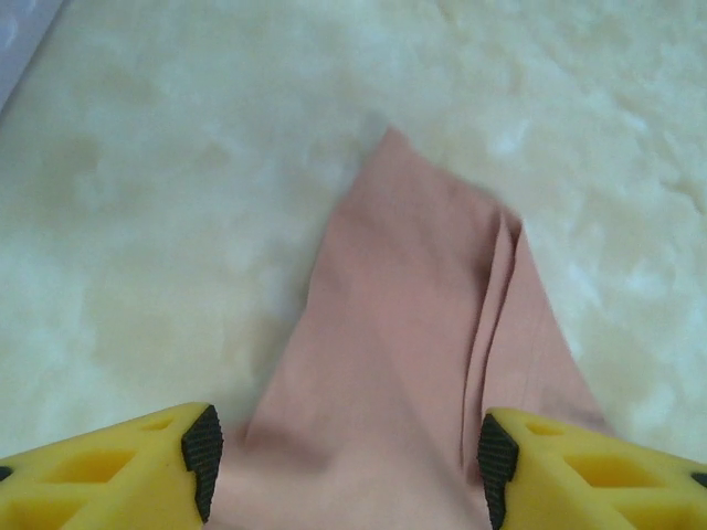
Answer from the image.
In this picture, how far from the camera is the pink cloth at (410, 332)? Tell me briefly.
17.7 cm.

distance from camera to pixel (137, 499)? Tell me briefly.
Looks like 6.1 cm.

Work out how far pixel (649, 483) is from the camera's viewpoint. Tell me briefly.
It's roughly 6.3 cm from the lens.

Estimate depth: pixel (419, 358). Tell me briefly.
It's roughly 17.6 cm from the lens.

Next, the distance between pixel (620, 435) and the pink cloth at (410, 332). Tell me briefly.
Estimated: 10.6 cm.

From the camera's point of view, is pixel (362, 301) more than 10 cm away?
Yes

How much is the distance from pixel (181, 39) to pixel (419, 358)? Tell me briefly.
Somewhere around 16.1 cm.

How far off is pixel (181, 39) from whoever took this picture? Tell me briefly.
Pixel (181, 39) sits about 17.4 cm away.

